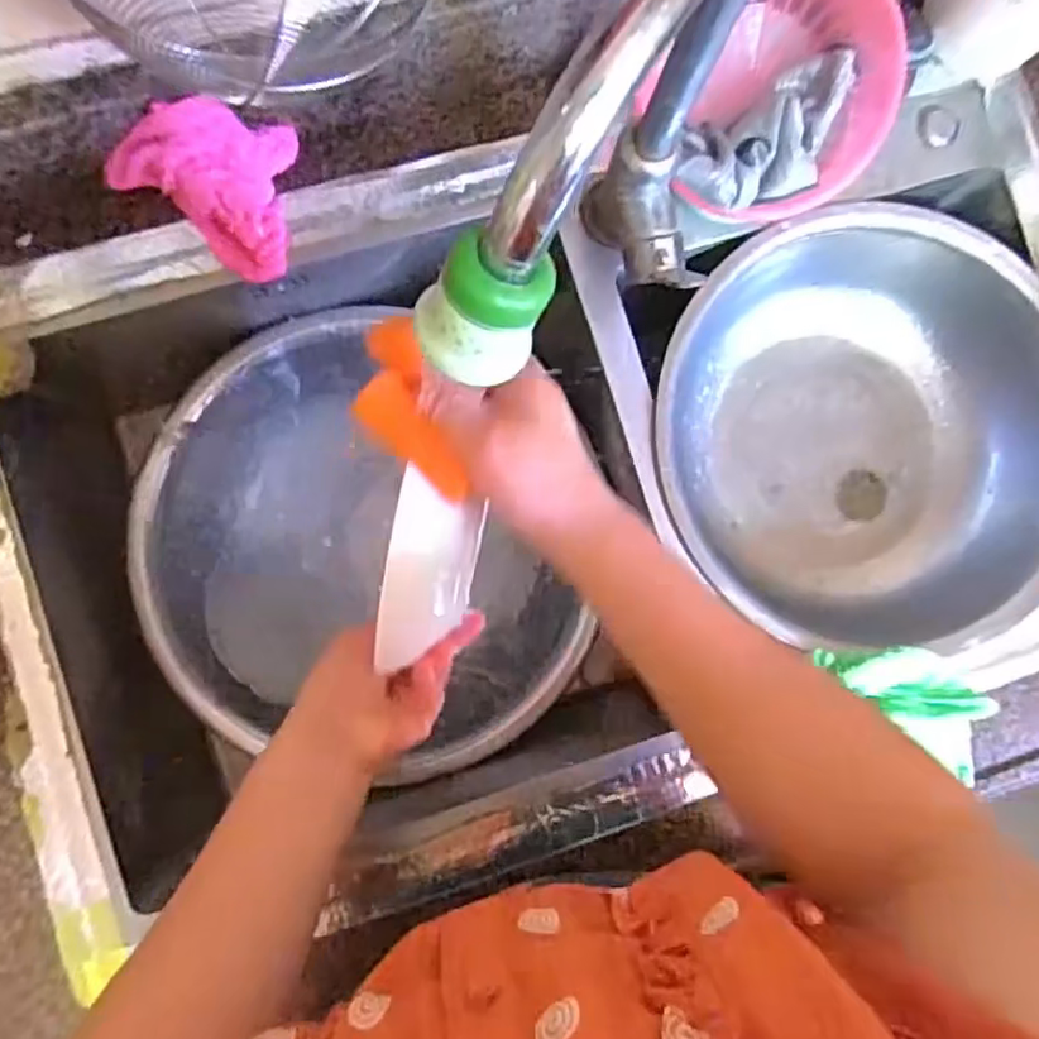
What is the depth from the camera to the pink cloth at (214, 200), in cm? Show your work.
Edges: (114, 148), (287, 270)
Physical size across the line of sight: about 14.1 cm
Size in pixels = sqrt((287 - 114)^2 + (270 - 148)^2) = 212 px
Focal length: about 780 px
Distance = focal length * physical size / size in pixels = 780 * 14.1 / 212 = 51.9 cm
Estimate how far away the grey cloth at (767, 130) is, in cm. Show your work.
Edges: (675, 178), (856, 72)
Physical size across the line of sight: about 14.2 cm
Size in pixels = sqrt((856 - 675)^2 + (178 - 72)^2) = 210 px
Distance = focal length * physical size / size in pixels = 780 * 14.2 / 210 = 52.7 cm
